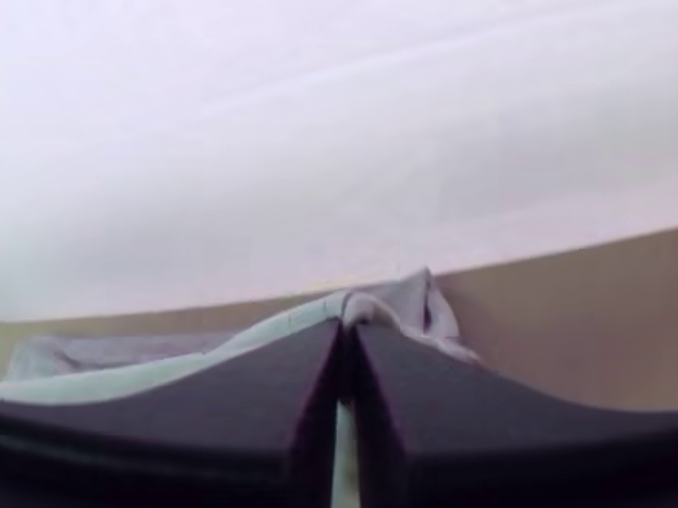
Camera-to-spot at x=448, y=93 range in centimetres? 45.1 cm
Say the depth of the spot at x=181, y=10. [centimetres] 42.6 cm
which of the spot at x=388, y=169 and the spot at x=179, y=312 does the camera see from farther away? the spot at x=179, y=312
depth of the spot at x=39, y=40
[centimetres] 45.6 cm
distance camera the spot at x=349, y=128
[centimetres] 48.7 cm
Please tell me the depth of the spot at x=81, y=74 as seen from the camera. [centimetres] 48.0 cm
